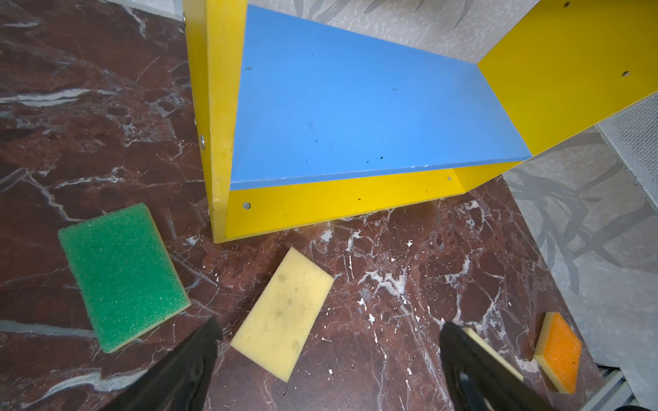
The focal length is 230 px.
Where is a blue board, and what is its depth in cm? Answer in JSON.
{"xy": [353, 104], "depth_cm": 25.5}
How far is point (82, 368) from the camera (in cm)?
20.0
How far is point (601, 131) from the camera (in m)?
0.437
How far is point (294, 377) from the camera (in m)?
0.260
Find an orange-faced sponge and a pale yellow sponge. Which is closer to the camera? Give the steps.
Orange-faced sponge: at (558, 346), depth: about 42.5 cm
Pale yellow sponge: at (270, 337), depth: about 24.6 cm
Depths: 24.6 < 42.5
Answer: pale yellow sponge
